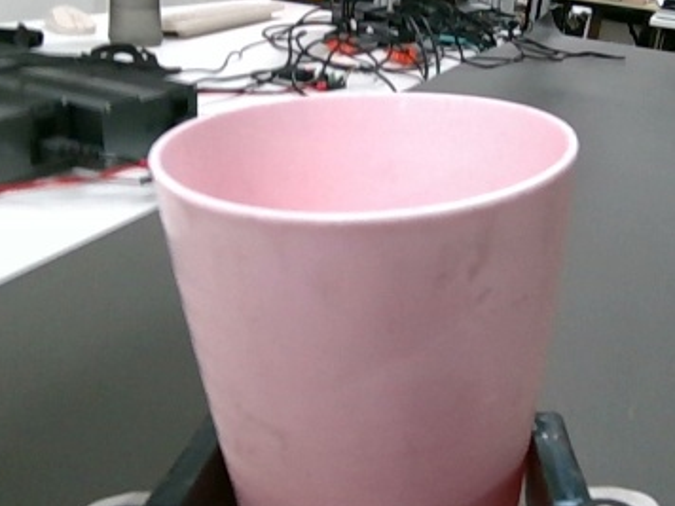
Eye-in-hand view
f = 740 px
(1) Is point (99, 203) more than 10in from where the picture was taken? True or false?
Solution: True.
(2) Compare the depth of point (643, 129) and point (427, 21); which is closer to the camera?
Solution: point (643, 129)
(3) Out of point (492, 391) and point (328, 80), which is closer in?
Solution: point (492, 391)
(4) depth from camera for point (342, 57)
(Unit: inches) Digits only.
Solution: 47
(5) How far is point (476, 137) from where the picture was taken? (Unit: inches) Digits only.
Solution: 6
